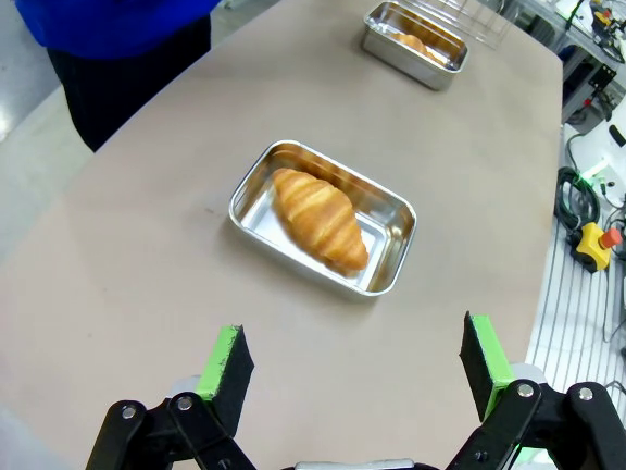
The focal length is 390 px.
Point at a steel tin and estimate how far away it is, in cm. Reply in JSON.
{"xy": [302, 257], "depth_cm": 42.9}
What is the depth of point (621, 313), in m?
0.72
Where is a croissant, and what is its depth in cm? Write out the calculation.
Location: (317, 218)
Endpoints: (274, 189), (366, 250)
Span in pixels = √((366 - 274)² + (250 - 189)²) = 110 px
True span ≈ 12.4 cm
Depth = focal length · true span / span in pixels = 390 · 12.4 / 110 = 44.0 cm
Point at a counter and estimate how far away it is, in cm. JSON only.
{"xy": [130, 263], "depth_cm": 36.9}
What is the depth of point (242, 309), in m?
0.39
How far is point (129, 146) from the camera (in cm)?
42.9
